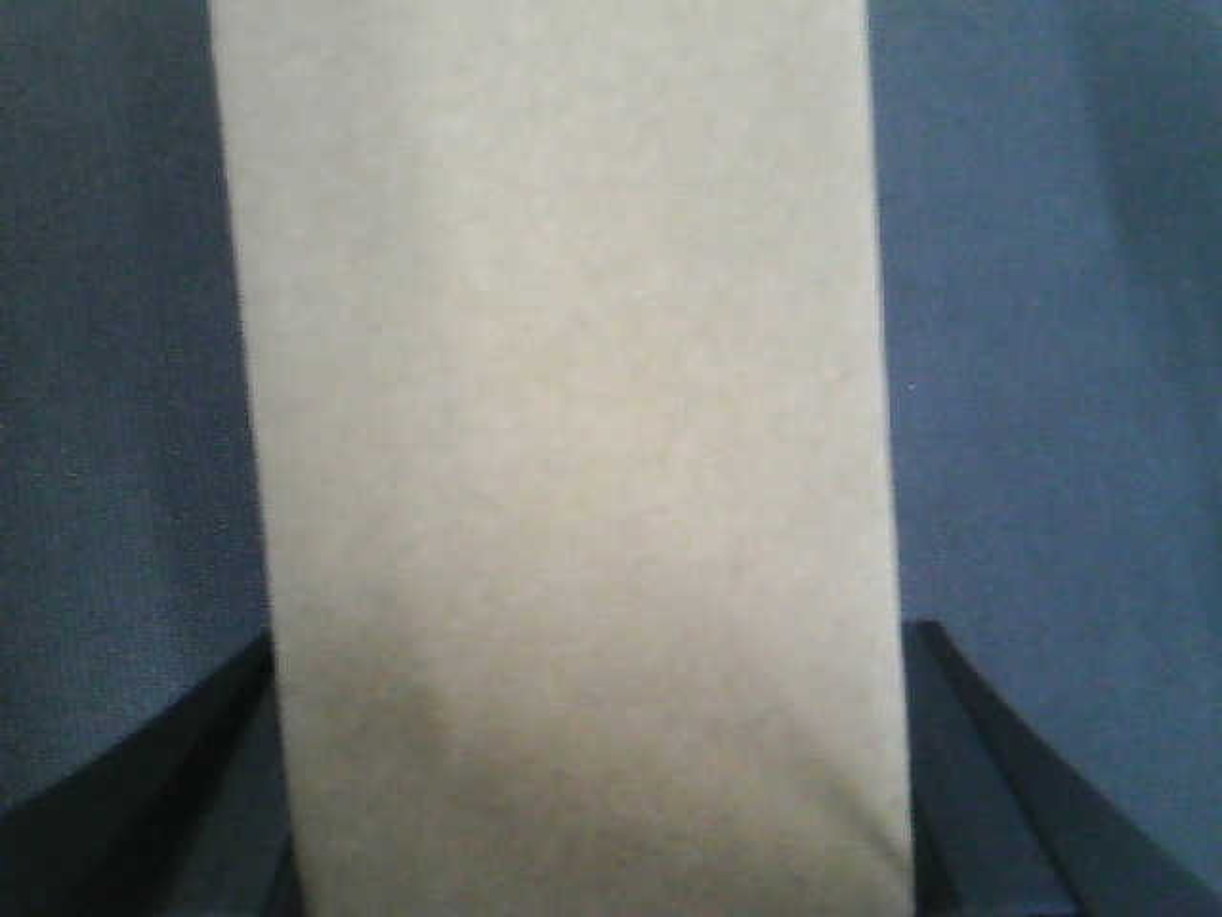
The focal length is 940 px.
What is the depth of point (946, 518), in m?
0.335
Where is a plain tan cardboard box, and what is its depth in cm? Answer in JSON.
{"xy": [558, 237], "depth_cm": 7.6}
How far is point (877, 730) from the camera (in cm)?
7.5
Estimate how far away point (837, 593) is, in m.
0.076
